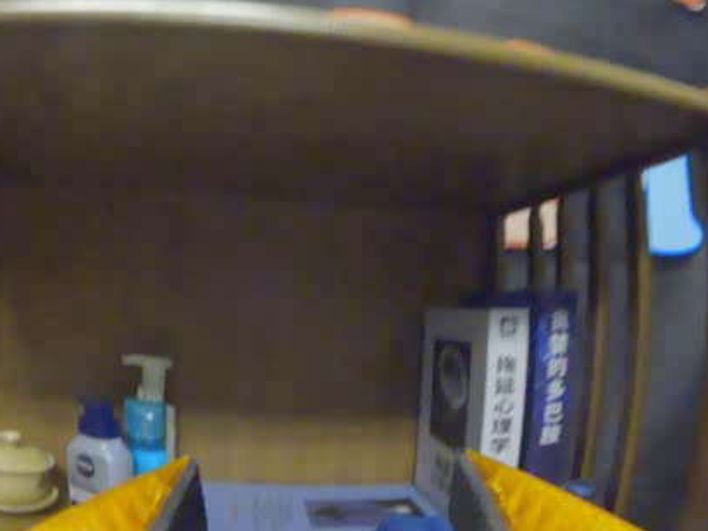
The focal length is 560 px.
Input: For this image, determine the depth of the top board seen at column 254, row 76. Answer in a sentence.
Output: Measured from the camera, the top board seen at column 254, row 76 is 26.2 cm away.
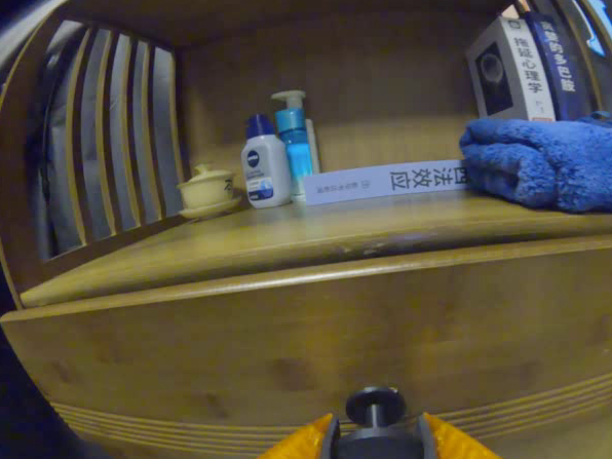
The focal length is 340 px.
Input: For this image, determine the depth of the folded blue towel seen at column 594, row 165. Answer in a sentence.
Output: Measured from the camera, the folded blue towel seen at column 594, row 165 is 11.5 cm away.
